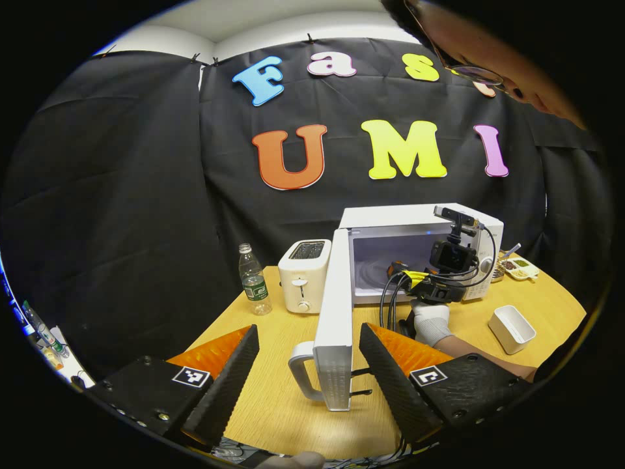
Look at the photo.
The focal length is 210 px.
range to the white toaster at (303, 273): 47.9 cm.
farther object (point (364, 375) | the white microwave at (420, 225)): The white microwave at (420, 225).
point (361, 103) distance to camera: 72.9 cm.
shallower of point (444, 144) and point (377, 217): Point (377, 217).
estimated 3D distance, the white toaster at (303, 273) to the white microwave at (420, 225): 29.5 cm.
point (192, 227) distance from viewpoint: 75.4 cm.
